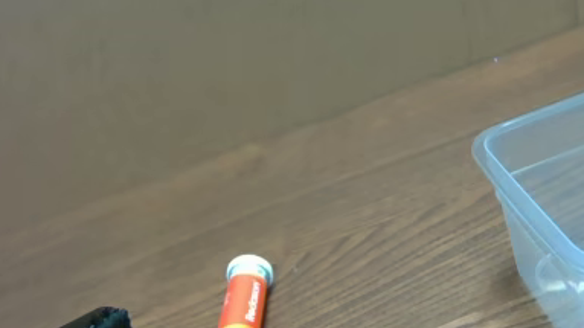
Q: Does the spot at (116, 83) lie farther from the camera than the spot at (482, 110)?
(A) Yes
(B) No
A: A
Q: So how far away from us is the spot at (409, 118) in this picture?
(A) 29.2cm
(B) 8.5cm
(C) 54.2cm
(D) 15.7cm
A: C
Q: Length of the straight line joining the spot at (409, 118) and the spot at (116, 83)?
(A) 33.3cm
(B) 53.8cm
A: A
Q: how far away is the spot at (173, 81) from the camera in this shot
(A) 86.0cm
(B) 59.8cm
A: B
